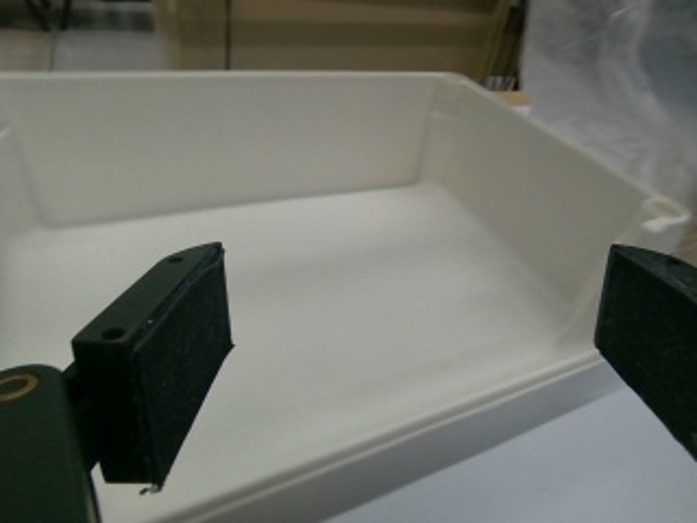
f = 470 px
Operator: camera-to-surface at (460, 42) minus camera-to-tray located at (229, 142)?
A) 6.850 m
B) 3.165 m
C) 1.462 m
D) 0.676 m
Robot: C) 1.462 m
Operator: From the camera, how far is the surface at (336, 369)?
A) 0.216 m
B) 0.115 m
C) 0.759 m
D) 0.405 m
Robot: A) 0.216 m
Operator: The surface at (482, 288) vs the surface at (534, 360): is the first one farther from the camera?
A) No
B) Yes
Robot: B) Yes
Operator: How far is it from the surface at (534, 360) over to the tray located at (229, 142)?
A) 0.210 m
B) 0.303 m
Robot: A) 0.210 m
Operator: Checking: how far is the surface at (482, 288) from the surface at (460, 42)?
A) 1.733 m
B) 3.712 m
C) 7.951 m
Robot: A) 1.733 m
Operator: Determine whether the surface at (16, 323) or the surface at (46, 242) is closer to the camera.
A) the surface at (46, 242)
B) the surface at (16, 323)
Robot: B) the surface at (16, 323)
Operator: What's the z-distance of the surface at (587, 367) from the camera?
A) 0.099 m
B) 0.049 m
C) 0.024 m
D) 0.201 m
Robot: D) 0.201 m
